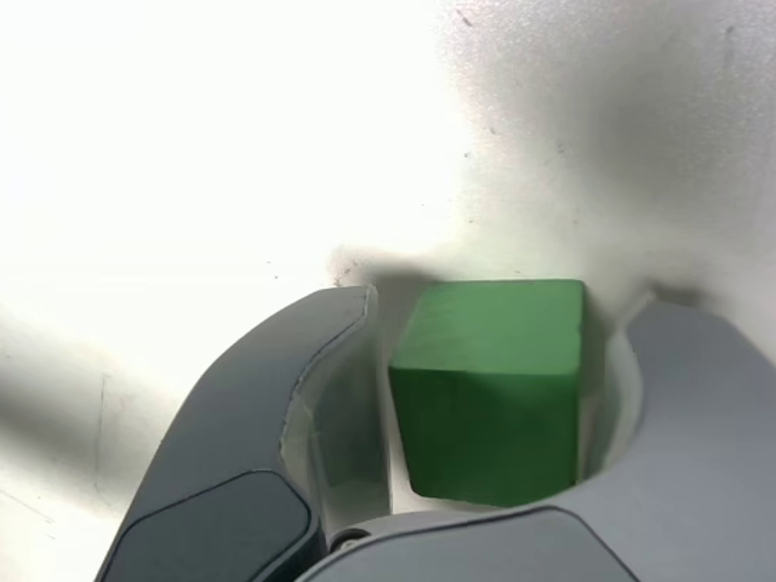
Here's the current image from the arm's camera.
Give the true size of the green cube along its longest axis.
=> 2.2 inches.
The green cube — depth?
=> 4.5 inches.
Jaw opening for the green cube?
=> 1.5 inches.
